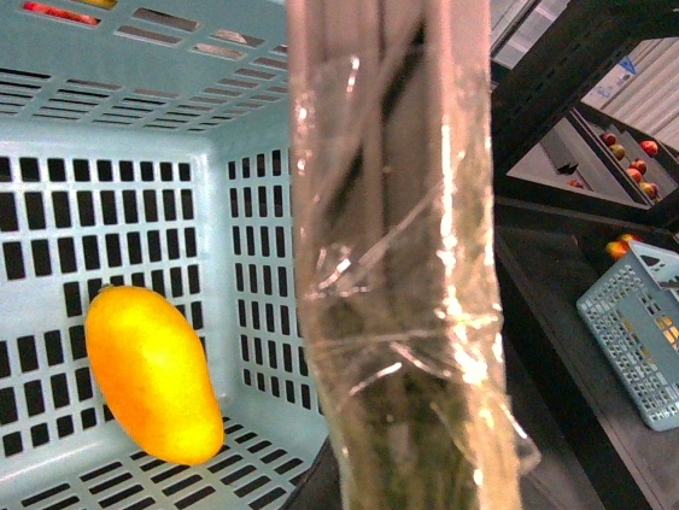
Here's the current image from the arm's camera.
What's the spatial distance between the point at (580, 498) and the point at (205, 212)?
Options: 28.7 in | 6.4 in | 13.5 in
28.7 in
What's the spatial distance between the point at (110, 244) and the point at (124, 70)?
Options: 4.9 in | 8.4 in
4.9 in
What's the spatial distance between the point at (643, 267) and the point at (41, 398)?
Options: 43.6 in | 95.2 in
43.6 in
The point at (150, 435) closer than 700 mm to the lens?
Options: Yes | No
Yes
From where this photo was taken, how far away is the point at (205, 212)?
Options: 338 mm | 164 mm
338 mm
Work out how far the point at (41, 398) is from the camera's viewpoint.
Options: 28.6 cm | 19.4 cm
28.6 cm
